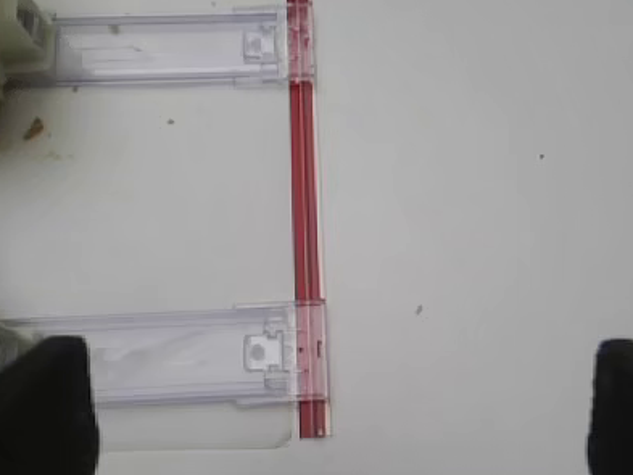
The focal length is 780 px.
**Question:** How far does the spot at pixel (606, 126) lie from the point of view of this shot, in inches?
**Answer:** 13.4 inches

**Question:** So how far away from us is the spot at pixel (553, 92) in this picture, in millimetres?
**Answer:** 346 millimetres

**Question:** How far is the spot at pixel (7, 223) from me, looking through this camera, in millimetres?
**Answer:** 328 millimetres

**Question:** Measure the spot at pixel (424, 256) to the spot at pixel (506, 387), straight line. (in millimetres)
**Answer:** 60 millimetres

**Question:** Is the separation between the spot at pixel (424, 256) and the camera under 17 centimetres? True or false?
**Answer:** false

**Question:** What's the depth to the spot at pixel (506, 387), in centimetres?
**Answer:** 30.8 centimetres

